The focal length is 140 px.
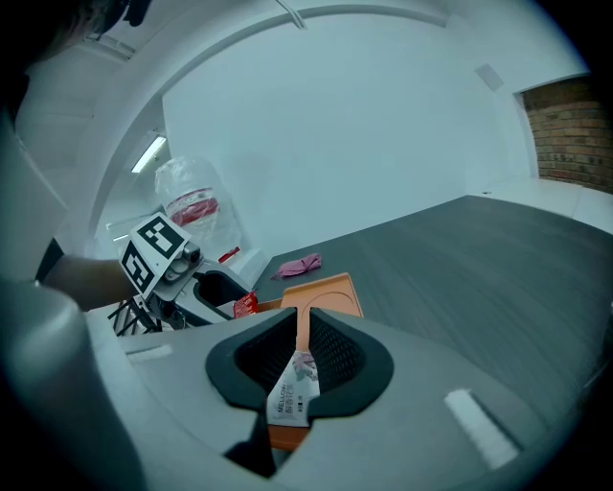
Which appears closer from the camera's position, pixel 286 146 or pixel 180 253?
pixel 180 253

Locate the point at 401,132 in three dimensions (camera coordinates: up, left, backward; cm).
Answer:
(47.4, -42.1, -49.7)

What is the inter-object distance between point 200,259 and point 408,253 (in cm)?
47.6

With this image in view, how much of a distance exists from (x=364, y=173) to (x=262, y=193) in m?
0.459

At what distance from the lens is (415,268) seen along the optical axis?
0.297 metres

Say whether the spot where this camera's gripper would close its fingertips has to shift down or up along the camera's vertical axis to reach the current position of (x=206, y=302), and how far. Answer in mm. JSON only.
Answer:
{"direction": "down", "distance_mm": 28}

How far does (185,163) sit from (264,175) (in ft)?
1.061

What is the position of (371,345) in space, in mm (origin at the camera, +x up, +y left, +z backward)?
(-49, -29, -55)

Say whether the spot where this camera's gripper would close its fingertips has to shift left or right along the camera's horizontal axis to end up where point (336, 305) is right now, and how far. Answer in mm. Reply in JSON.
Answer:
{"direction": "right", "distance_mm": 51}

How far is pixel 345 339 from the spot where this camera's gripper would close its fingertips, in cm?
4.9

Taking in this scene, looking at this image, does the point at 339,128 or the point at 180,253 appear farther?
the point at 339,128

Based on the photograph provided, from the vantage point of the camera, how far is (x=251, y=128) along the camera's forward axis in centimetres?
53.7

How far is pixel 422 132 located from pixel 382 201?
405 mm

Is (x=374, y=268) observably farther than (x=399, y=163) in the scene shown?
No

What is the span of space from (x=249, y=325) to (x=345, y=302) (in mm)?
166

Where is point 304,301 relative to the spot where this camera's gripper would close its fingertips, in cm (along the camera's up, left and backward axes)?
(-5.7, 0.0, -13.3)

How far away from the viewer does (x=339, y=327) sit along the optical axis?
0.074 m

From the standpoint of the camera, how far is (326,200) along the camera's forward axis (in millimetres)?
624

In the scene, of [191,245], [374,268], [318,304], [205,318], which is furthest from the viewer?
[374,268]

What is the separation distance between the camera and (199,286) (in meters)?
0.165

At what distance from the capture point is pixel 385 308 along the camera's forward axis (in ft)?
0.787

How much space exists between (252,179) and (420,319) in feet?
2.404

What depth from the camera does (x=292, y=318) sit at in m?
0.096

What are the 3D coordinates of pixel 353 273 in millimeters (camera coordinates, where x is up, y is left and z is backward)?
(-97, -125, -380)

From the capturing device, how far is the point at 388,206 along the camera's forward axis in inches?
24.04

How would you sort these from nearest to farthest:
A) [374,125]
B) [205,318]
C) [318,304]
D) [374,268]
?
[205,318], [318,304], [374,268], [374,125]

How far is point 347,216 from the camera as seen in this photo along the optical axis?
2.101 feet
